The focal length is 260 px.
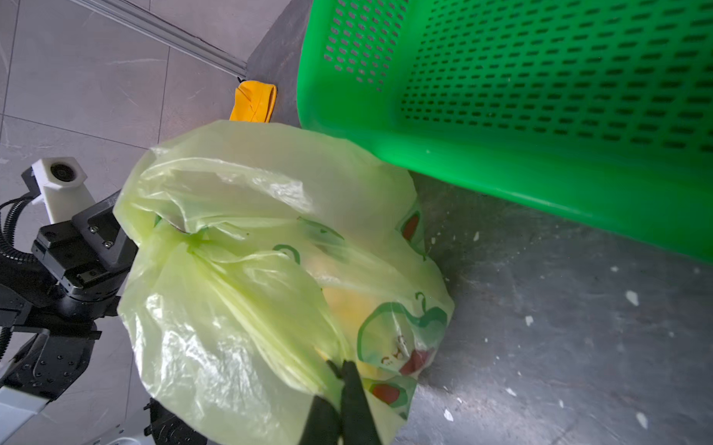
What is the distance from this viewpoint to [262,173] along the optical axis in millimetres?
116

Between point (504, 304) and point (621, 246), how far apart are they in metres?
0.070

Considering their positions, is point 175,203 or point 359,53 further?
point 359,53

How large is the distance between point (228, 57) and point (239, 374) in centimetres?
86.9

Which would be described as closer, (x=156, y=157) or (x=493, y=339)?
(x=156, y=157)

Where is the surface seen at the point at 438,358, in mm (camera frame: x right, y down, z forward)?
(67, 106, 216)

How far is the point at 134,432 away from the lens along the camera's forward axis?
1.158ft

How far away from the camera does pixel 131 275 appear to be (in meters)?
0.112

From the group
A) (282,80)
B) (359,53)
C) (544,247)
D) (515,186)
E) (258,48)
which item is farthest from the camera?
(258,48)

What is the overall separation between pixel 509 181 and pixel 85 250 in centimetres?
37.1

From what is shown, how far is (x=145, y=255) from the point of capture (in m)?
0.112

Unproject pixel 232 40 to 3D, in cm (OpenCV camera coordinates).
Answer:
(-32.9, -44.7, 67.1)

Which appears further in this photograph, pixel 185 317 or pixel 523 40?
pixel 523 40

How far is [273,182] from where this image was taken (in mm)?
118

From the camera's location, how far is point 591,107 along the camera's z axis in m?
0.160

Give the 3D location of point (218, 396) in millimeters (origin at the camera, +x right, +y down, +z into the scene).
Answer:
(-52, 61, 94)

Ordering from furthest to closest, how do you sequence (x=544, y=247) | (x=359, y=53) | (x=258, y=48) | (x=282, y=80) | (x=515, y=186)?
(x=258, y=48) → (x=282, y=80) → (x=359, y=53) → (x=544, y=247) → (x=515, y=186)

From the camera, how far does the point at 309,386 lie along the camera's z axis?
80mm

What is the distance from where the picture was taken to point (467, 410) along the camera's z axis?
195mm

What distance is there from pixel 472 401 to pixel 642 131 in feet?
0.617

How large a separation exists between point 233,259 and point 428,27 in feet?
0.886

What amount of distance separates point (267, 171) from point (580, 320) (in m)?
0.191

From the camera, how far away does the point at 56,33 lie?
51.9 centimetres
